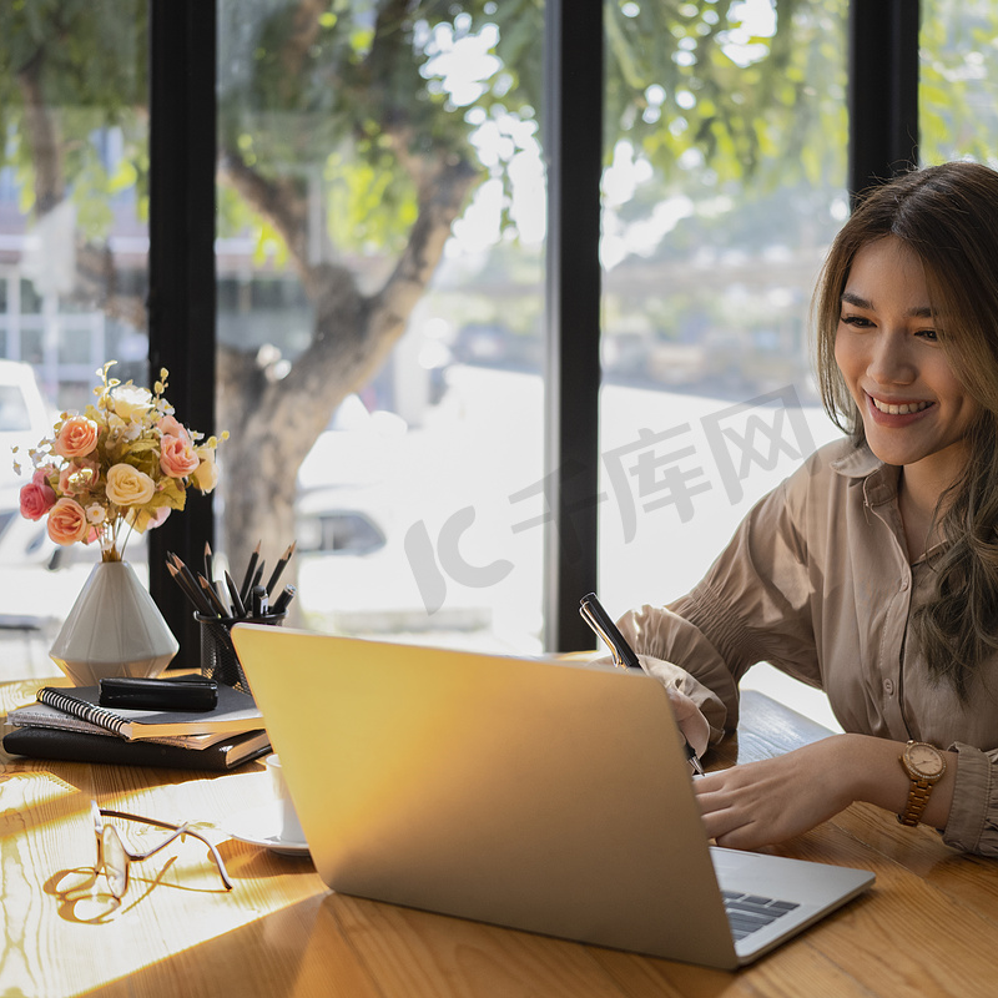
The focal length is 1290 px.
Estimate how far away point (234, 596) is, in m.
1.600
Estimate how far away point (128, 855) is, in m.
1.033
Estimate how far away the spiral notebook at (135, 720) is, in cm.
139.8
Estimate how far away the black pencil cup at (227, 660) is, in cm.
158.9
